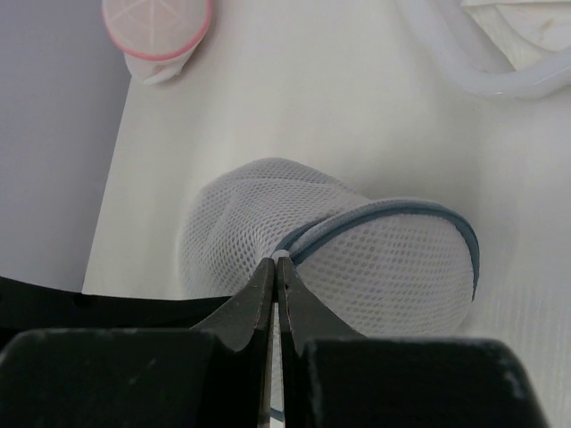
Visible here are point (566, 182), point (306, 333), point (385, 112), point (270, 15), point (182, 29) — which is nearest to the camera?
point (306, 333)

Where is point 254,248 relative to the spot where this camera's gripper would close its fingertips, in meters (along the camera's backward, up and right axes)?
(-0.029, 0.004, -0.012)

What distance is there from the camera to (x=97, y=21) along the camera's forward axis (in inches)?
27.57

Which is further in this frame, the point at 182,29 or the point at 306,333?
the point at 182,29

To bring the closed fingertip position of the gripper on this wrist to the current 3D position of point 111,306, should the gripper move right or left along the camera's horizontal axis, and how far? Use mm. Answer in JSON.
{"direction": "left", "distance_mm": 67}

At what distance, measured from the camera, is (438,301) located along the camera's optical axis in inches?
7.99

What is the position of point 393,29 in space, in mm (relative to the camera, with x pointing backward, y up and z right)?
(-346, 187, 108)

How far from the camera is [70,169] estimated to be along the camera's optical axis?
27.50 inches

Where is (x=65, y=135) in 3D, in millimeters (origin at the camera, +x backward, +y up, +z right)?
(-684, 160, -435)

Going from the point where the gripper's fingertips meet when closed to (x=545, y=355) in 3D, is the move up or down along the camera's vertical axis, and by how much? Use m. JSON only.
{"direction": "down", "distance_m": 0.073}

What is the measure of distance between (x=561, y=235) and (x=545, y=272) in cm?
2.7

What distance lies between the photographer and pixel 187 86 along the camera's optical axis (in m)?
0.556

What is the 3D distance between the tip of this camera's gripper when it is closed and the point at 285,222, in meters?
0.038

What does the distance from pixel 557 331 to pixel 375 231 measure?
0.547 feet

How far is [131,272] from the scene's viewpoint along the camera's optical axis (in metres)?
0.566

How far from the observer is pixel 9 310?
4.41 inches

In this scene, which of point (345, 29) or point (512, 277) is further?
point (345, 29)

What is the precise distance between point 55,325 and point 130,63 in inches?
22.06

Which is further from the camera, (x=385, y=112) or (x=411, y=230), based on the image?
(x=385, y=112)

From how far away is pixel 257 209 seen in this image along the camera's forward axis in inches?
7.80

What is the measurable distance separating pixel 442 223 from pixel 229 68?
411mm

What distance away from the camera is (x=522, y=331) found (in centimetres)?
24.2

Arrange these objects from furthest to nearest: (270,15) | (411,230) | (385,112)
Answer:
1. (270,15)
2. (385,112)
3. (411,230)

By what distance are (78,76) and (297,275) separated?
764 millimetres

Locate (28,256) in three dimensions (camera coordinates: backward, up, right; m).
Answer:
(-0.664, -0.076, -0.493)

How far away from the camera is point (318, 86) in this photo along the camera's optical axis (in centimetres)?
39.2

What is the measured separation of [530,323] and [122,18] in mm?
595
